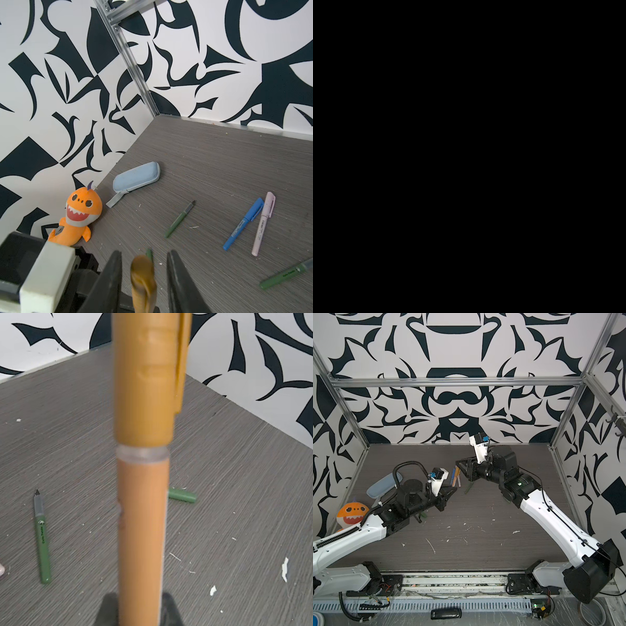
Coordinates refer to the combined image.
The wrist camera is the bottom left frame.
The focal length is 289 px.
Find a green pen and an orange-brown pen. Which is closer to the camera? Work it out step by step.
Green pen: pixel (43, 540), depth: about 35.0 cm
Orange-brown pen: pixel (140, 540), depth: about 6.5 cm
Comparison: 6.5 < 35.0
Answer: orange-brown pen
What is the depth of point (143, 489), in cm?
6.1
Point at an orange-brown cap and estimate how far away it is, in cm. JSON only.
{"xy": [148, 335], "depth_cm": 5.3}
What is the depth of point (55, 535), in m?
0.37
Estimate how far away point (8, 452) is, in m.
0.45
